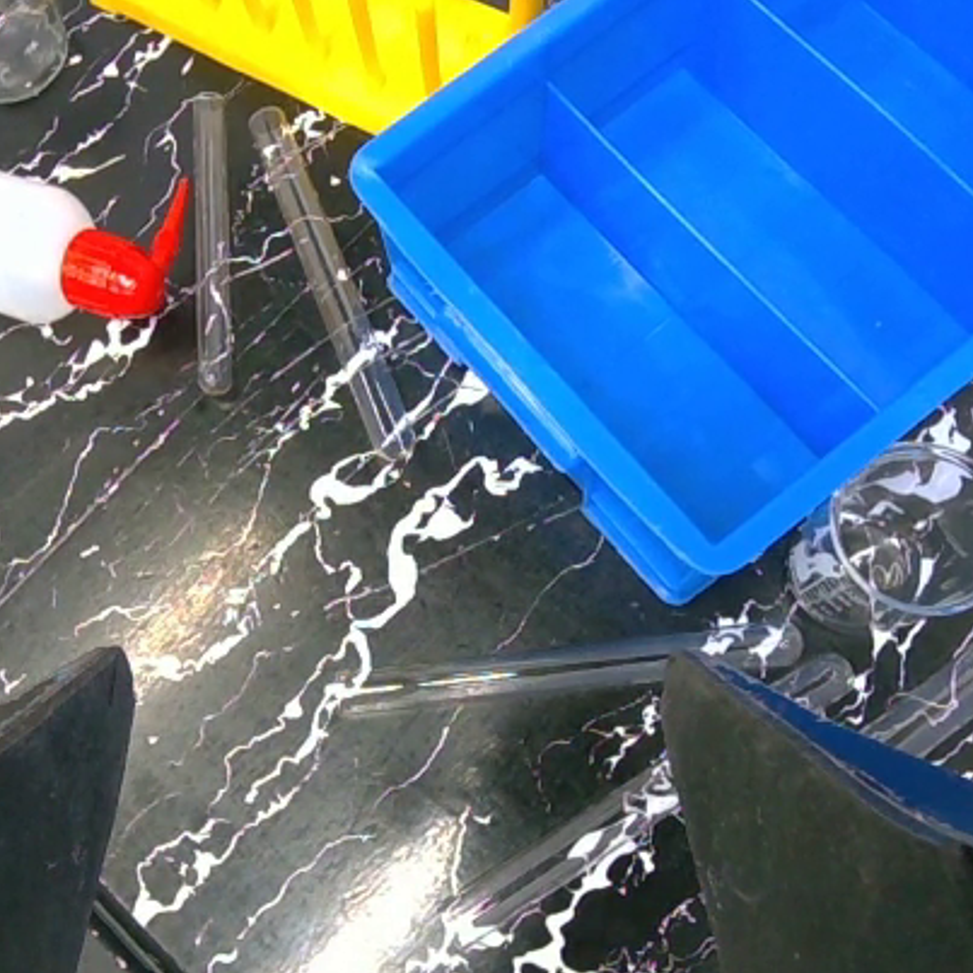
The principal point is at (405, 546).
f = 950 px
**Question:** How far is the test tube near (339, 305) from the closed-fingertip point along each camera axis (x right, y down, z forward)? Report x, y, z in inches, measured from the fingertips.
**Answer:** (-1.1, -4.9, 10.4)

